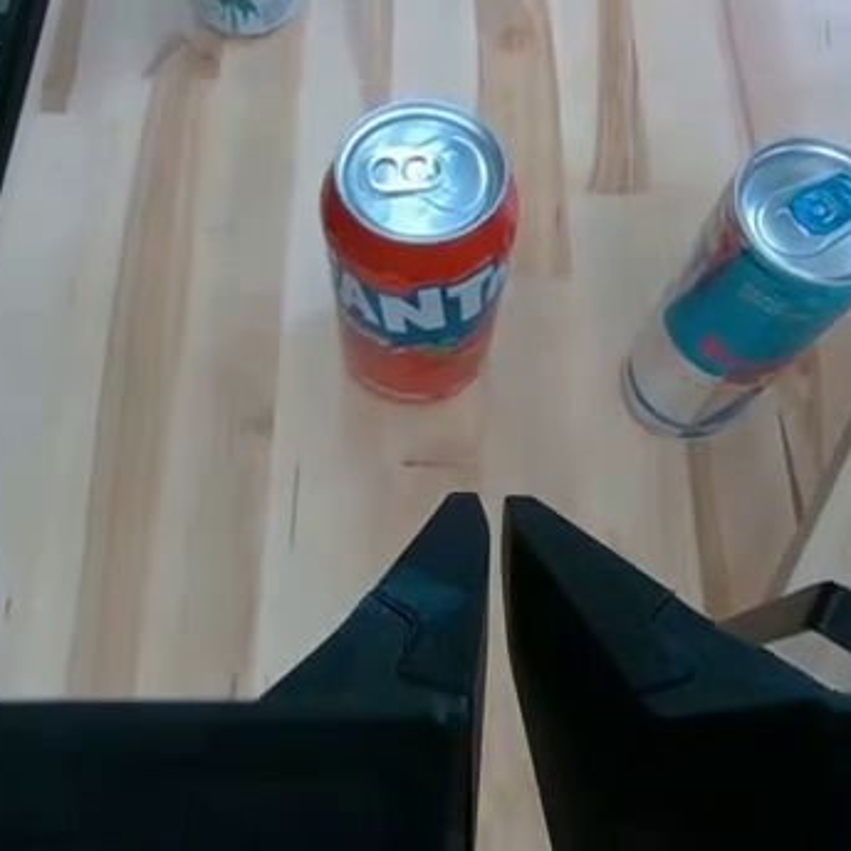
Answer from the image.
| the Fanta can at [419, 246] physical width | 57 millimeters. |
| the Fanta can at [419, 246] camera distance | 243 millimeters. |
| the blue can at [760, 285] z-depth | 240 millimeters. |
